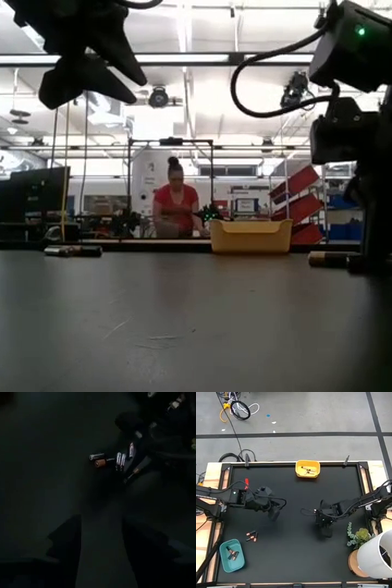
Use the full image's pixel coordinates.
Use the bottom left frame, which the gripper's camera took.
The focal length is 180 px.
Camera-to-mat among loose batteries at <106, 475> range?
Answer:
36.9 cm
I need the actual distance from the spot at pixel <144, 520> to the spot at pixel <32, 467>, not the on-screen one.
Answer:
24.3 cm
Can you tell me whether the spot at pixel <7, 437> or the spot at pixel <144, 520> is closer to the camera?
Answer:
The spot at pixel <7, 437>
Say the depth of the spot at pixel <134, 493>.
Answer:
38.5 cm
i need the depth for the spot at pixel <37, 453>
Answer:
31.5 cm
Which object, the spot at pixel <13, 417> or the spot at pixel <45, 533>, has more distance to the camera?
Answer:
The spot at pixel <13, 417>
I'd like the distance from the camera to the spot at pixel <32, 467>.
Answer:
30.2 cm
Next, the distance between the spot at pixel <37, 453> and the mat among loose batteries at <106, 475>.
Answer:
14.3 cm
